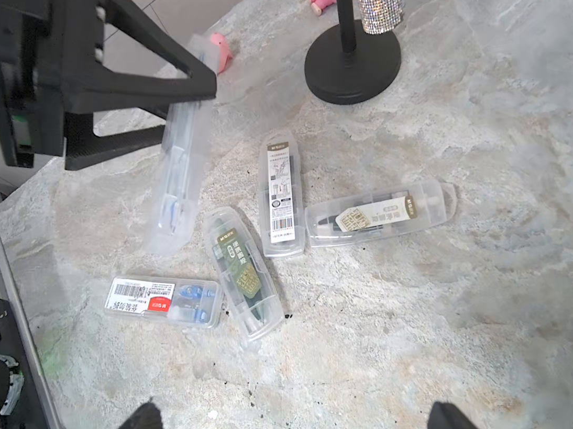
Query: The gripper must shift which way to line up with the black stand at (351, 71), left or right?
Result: right
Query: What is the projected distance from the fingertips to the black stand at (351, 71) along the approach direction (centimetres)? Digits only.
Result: 38.1
